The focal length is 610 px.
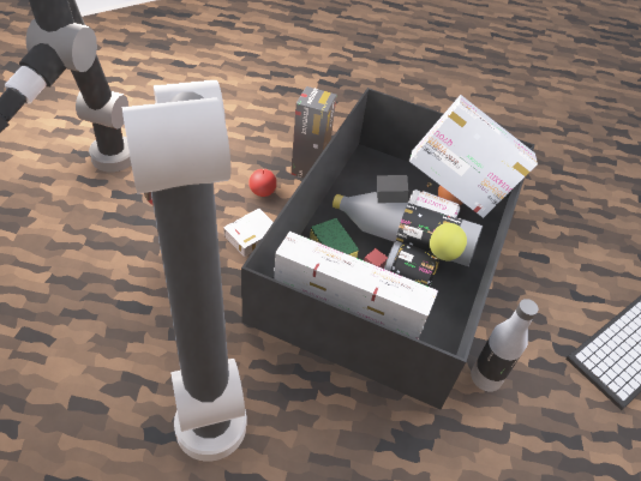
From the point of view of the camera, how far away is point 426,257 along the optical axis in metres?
1.211

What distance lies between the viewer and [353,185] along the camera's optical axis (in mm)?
1440

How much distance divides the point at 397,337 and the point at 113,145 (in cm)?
78.7

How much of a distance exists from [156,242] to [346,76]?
30.47 inches

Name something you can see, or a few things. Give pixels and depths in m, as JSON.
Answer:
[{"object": "box", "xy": [311, 128], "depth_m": 1.328}, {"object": "bottle", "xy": [405, 222], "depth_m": 1.237}, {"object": "sponge", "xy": [334, 236], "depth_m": 1.283}]

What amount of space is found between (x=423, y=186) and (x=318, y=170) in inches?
12.42

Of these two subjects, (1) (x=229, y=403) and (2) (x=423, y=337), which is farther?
(2) (x=423, y=337)

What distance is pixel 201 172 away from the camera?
620 millimetres

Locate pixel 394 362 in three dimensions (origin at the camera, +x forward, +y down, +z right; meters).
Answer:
(1.050, 0.209, 0.126)

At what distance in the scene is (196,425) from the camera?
35.89 inches

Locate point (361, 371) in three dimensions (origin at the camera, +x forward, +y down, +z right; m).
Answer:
(1.114, 0.237, 0.075)

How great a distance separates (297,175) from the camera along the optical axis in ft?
4.740

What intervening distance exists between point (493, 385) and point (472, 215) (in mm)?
444

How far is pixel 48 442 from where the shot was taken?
3.277ft

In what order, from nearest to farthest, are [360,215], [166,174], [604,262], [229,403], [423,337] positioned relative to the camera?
[166,174] → [229,403] → [423,337] → [360,215] → [604,262]

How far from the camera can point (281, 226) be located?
1.162 m

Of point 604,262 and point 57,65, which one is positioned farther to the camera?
point 604,262

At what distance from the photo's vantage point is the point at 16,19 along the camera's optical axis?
1763mm
